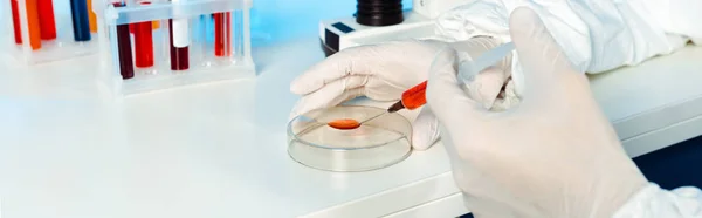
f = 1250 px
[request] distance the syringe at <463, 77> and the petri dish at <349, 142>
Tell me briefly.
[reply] ~4.0 in
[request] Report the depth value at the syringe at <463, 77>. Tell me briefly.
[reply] About 37.6 in.
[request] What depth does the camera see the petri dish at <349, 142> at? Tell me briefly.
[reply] Maybe 37.5 in.
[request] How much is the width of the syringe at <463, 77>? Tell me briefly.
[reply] That'd be about 0.5 in.
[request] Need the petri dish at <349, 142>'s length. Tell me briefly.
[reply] Estimated 3.7 in.
